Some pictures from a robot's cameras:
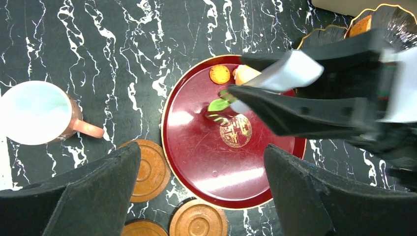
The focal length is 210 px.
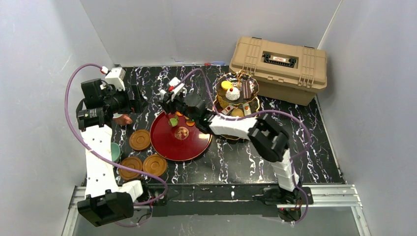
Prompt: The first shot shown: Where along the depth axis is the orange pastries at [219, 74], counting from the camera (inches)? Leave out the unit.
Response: 17.0

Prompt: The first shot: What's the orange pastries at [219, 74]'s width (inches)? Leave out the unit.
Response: 1.8

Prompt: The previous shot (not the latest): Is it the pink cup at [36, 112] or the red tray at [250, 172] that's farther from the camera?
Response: red tray

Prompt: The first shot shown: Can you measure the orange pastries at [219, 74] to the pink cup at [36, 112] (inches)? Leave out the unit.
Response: 12.4

